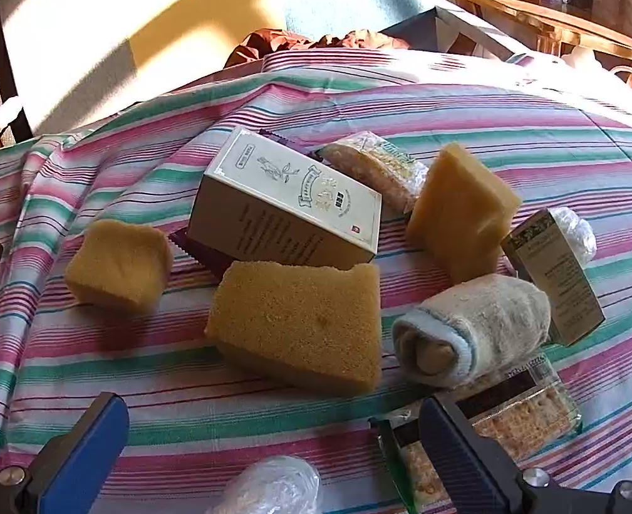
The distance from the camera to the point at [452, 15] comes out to 0.73 m.
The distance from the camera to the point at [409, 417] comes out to 0.16 m.
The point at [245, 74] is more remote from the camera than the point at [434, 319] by 0.26 m.
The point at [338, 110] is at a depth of 0.39 m.
